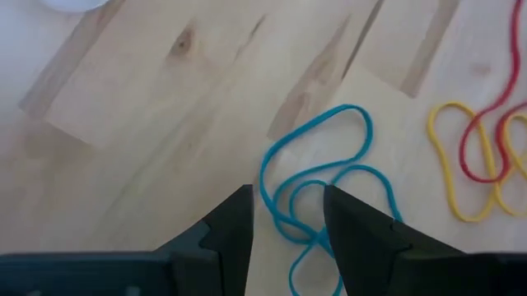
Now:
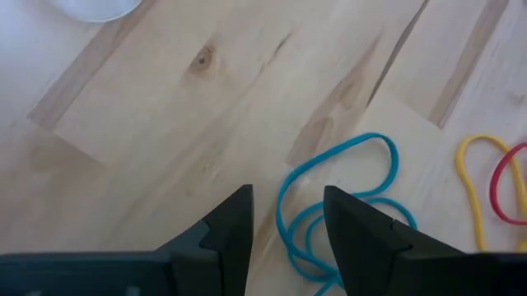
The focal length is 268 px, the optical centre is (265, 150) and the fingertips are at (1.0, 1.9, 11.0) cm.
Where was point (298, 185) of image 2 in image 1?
[279, 157]
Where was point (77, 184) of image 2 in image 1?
[71, 168]
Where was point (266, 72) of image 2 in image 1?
[244, 54]
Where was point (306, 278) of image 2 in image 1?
[291, 241]
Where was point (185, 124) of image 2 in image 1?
[170, 106]
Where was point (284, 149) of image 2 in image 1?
[265, 124]
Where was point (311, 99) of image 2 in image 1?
[288, 76]
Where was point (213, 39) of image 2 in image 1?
[191, 24]
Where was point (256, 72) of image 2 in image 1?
[234, 54]
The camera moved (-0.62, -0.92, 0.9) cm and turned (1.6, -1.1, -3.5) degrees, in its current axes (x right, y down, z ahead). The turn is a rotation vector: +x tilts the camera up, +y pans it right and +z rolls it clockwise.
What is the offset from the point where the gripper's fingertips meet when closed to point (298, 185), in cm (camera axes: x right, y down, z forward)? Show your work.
Match in image 1: (279, 157)
Lens distortion: small
With the camera's turn undone = (279, 157) rotated by (-1.6, 1.1, 3.5) degrees = (283, 166)
Parallax in y = 166 − 185 = -19 px
Pixels from centre = 166 − 150 = 16 px
Depth = (focal length × move down − pixels from centre × move ahead) / parallax = (268 × (-0.92) − 16 × 0.9) / (-19) = (-246.56 − 14.4) / (-19) = -260.96 / (-19) = 13.7 cm
Right of the camera = (x − centre x) × depth / focal length = (298 − 265) × 13.7 / 268 = 1.7 cm
Down from the camera = (y − centre y) × depth / focal length = (185 − 150) × 13.7 / 268 = 1.8 cm
Offset = (right, down, depth) − fingertips = (1.7, 1.8, 13.7) − (1.0, 1.9, 11.0) = (0.7, -0.1, 2.7) cm
Is that point where the fingertips would close? no
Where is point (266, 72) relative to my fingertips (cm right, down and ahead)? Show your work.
Match in image 1: (244, 54)
Lens distortion: small
With the camera's turn undone = (244, 54) rotated by (-1.6, 1.1, 3.5) degrees = (255, 62)
Parallax in x = 255 − 266 = -11 px
Pixels from centre = 255 − 265 = -10 px
Depth = (focal length × move right − pixels from centre × move ahead) / parallax = (268 × (-0.62) − (-10) × 0.9) / (-11) = (-166.16 − (-9)) / (-11) = -157.16 / (-11) = 14.3 cm
Right of the camera = (x − centre x) × depth / focal length = (266 − 265) × 14.3 / 268 = 0.1 cm
Down from the camera = (y − centre y) × depth / focal length = (72 − 150) × 14.3 / 268 = -4.2 cm
Offset = (right, down, depth) − fingertips = (0.1, -4.2, 14.3) − (1.0, 1.9, 11.0) = (-0.9, -6.1, 3.3) cm
Is that point where the fingertips would close? no
